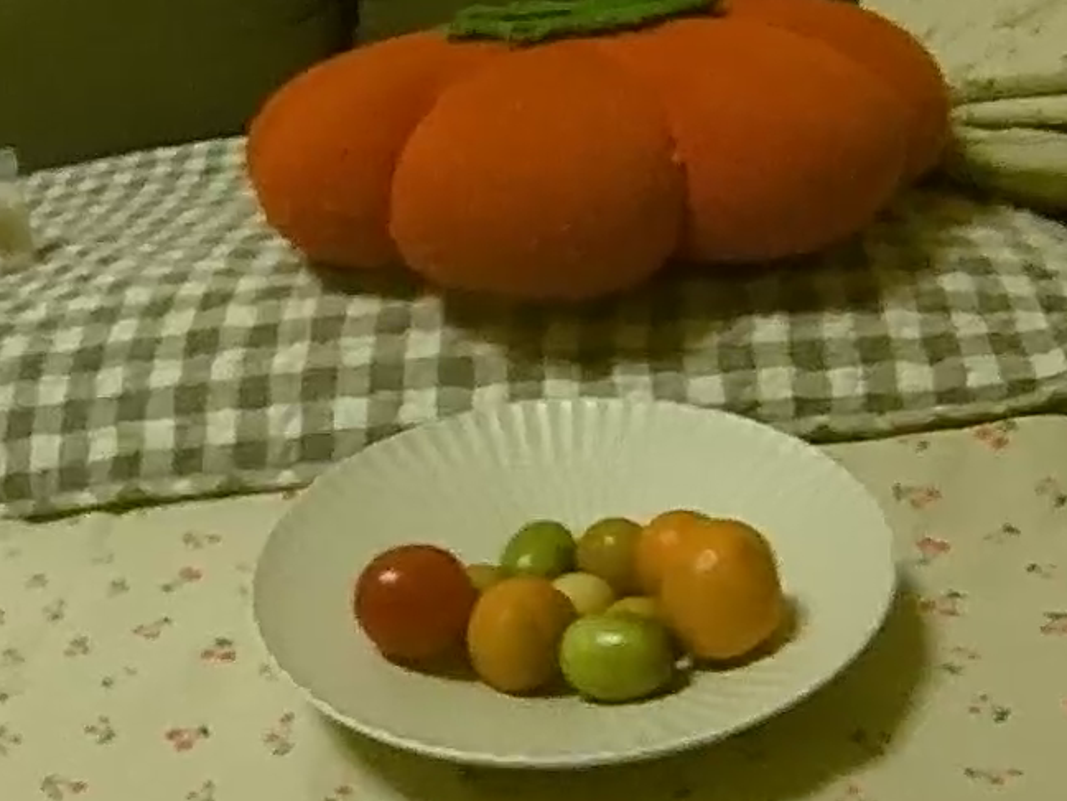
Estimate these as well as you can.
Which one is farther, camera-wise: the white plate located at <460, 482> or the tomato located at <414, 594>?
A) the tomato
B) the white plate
B
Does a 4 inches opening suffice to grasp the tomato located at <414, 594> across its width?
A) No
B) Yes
B
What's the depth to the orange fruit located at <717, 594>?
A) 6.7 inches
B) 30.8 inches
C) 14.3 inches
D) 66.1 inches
C
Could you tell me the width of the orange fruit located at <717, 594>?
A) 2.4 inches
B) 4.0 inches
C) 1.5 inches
C
